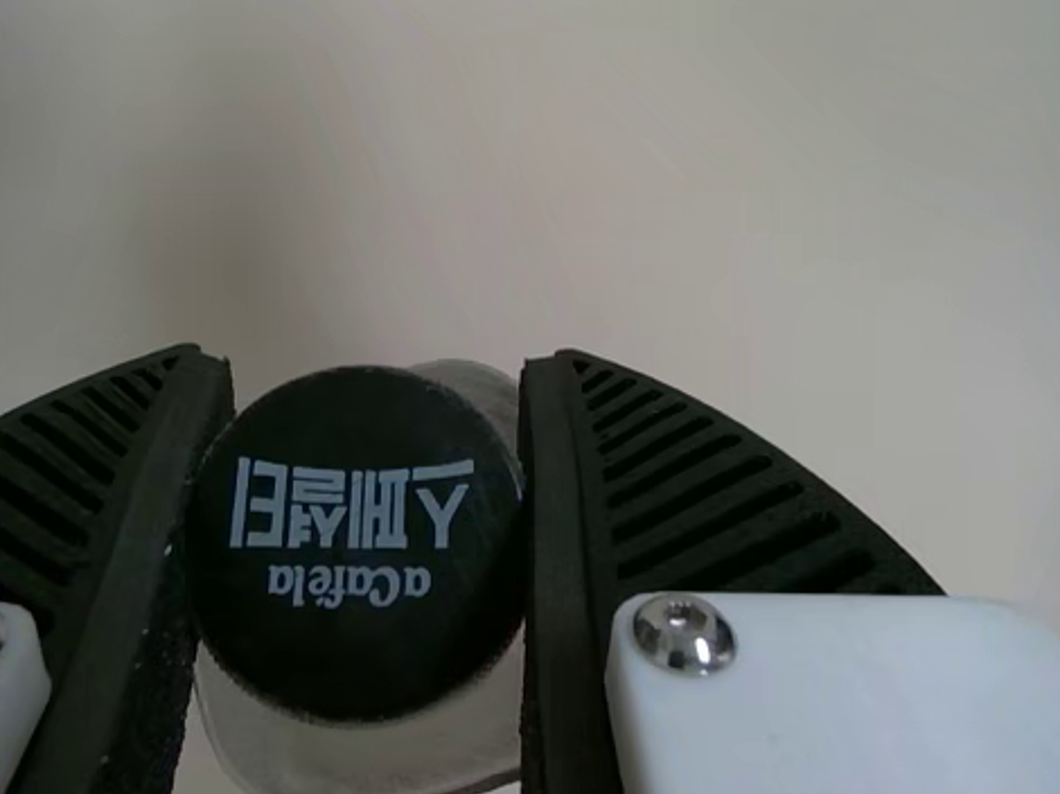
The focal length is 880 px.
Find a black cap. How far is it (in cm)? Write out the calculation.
Position in the image: (355, 517)
Opposite edges: (356, 368), (356, 718)
Size in the image = 718 - 368 = 350 px
True size ≈ 3.8 cm
Depth = focal length · true size / size in the image = 880 · 3.8 / 350 = 9.6 cm
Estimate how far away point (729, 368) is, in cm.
26.9
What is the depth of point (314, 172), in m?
0.304
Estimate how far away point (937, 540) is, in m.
0.247
